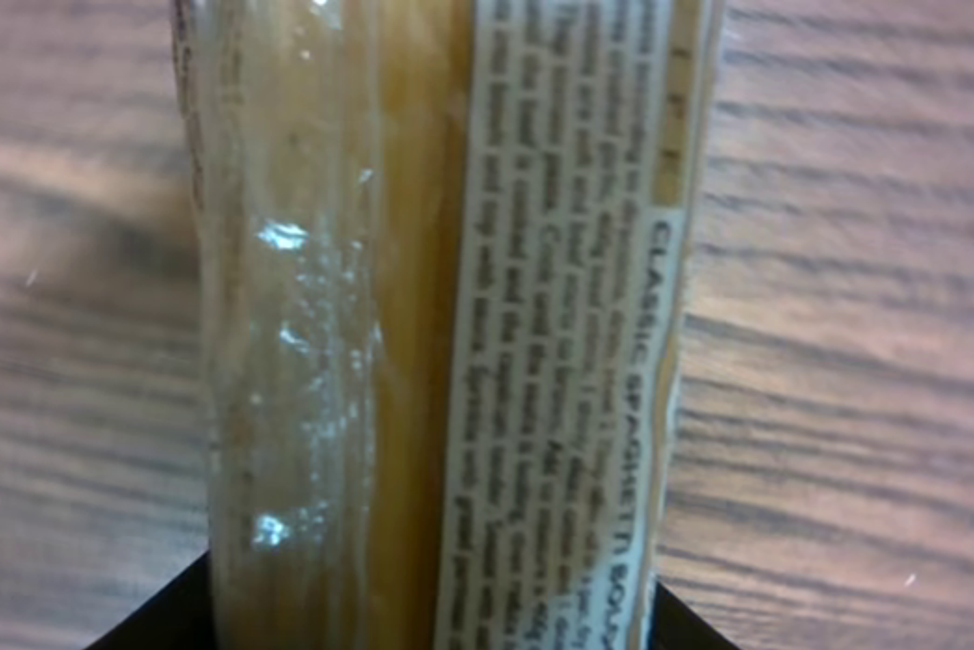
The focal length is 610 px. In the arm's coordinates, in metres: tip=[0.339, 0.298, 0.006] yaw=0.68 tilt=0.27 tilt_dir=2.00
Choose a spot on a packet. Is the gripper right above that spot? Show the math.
Packet: at (447, 146)
Spot straight below the gripper: (421, 555)
Error right in the picture ≈ 0.002 m
Error up in the picture ≈ 0.059 m
Picture right, in the arm's axes = (cos(yaw), sin(yaw)) = (cos(0.68), sin(0.68)) = (0.778, 0.629)
Picture up, in the arm's axes = (-sin(yaw), cos(yaw)) = (-0.629, 0.778)
Move = error right × picture right + error up × picture up = 0.002 × (0.778, 0.629) + 0.059 × (-0.629, 0.778) = (-0.036, 0.047) m
Target = tip + move = (0.339, 0.298) + (-0.036, 0.047) = (0.303, 0.345) m
Length of the move = √((-0.036)² + 0.047²) = 0.059 m
Lined up (within 0.02 m)? 0.059 ≥ 0.02, so no
